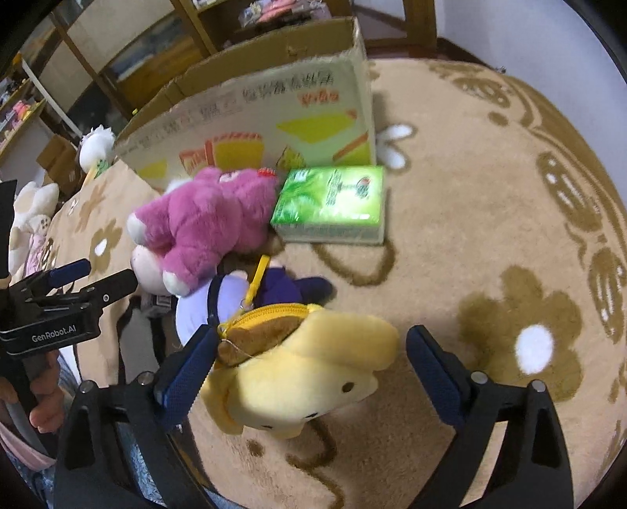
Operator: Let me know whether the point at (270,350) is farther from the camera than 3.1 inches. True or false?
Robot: True.
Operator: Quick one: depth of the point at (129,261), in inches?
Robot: Approximately 9.7 inches.
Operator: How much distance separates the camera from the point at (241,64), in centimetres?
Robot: Approximately 20.5 centimetres.
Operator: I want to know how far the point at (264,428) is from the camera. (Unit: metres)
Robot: Approximately 0.102 metres.
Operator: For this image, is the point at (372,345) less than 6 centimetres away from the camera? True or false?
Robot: False.
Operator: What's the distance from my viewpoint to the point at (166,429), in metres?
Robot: Approximately 0.054 metres.
